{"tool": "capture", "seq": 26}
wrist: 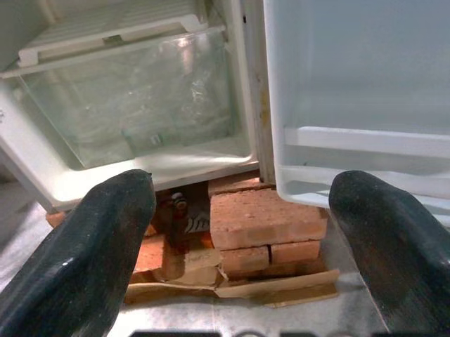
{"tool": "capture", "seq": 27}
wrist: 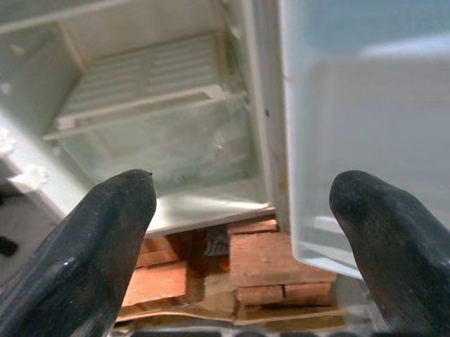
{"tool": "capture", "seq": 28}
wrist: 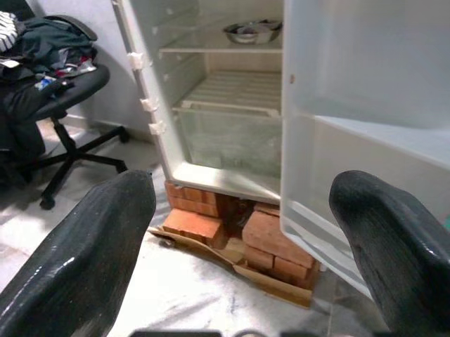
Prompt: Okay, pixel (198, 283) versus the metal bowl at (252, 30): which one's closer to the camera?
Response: The metal bowl at (252, 30).

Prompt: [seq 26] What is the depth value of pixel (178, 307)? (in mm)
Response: About 595 millimetres.

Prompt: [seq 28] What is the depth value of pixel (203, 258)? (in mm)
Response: About 973 millimetres.

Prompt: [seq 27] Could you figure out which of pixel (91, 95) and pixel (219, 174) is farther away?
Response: Pixel (219, 174).

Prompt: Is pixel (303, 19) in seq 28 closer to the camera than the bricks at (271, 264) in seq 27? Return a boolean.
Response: True

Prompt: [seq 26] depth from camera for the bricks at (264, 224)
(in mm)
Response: About 491 millimetres.

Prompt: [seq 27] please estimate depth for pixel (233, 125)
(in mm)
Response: About 528 millimetres.

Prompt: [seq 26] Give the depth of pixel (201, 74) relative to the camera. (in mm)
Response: About 499 millimetres.

